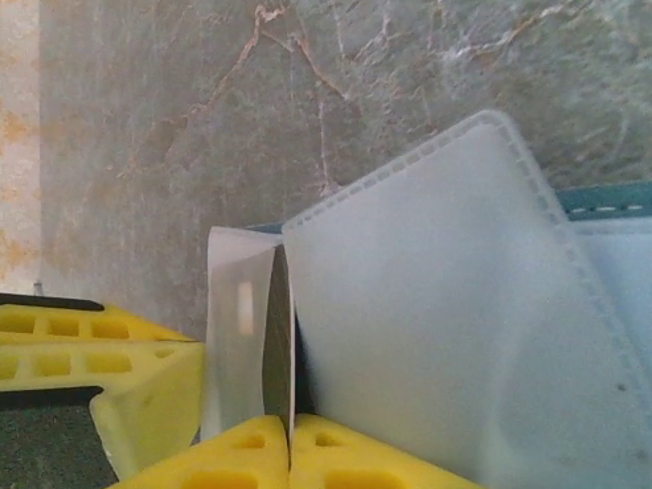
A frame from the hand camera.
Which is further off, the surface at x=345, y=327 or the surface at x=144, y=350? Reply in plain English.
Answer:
From the camera's viewpoint, the farther of the surface at x=345, y=327 and the surface at x=144, y=350 is the surface at x=144, y=350.
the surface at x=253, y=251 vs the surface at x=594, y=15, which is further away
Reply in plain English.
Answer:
Of the pair the surface at x=253, y=251 and the surface at x=594, y=15, the one farther out is the surface at x=253, y=251.
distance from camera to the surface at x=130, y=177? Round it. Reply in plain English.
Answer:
In camera coordinates, the surface at x=130, y=177 has a depth of 23 centimetres.
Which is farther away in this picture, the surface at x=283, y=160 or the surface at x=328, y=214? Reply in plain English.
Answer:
Measured from the camera, the farther of the surface at x=283, y=160 and the surface at x=328, y=214 is the surface at x=283, y=160.
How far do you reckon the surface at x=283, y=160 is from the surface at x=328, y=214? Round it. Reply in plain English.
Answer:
Taking depth into account, the surface at x=283, y=160 and the surface at x=328, y=214 are 3 centimetres apart.
